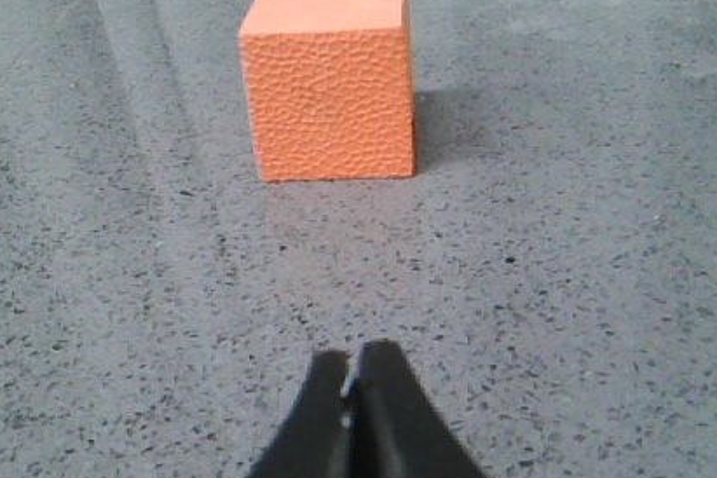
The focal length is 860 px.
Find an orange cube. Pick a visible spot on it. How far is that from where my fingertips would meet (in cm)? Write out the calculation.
Where the fingertips would meet: at (375, 412), depth: about 11.7 cm
Orange cube: at (321, 40), depth: about 29.8 cm
Ahead = object depth - fingertip depth = 29.8 - 11.7 = 18.1 cm
Right of the fingertips: about -1.4 cm
Down from the fingertips: about -7.9 cm
Straight-line distance = sqrt(ahead^2 + right^2 + down^2) = sqrt(18.1^2 + (-1.4)^2 + (-7.9)^2) = 19.8 cm
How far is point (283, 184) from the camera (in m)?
0.327
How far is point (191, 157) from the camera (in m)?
0.352
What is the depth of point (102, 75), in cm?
44.1
